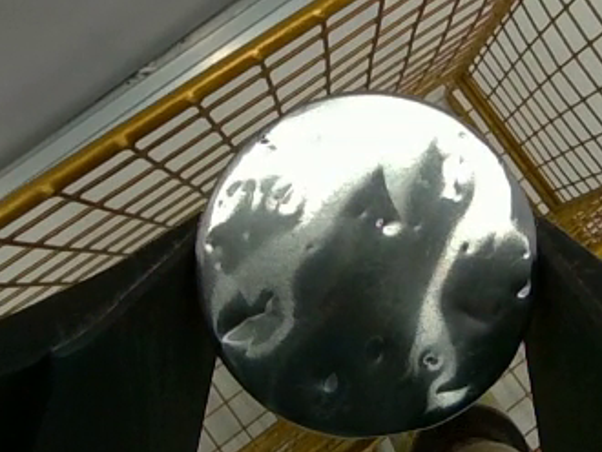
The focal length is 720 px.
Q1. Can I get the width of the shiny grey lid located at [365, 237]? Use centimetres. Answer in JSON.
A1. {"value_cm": 5.3}

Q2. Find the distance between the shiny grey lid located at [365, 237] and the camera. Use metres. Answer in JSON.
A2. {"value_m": 0.113}

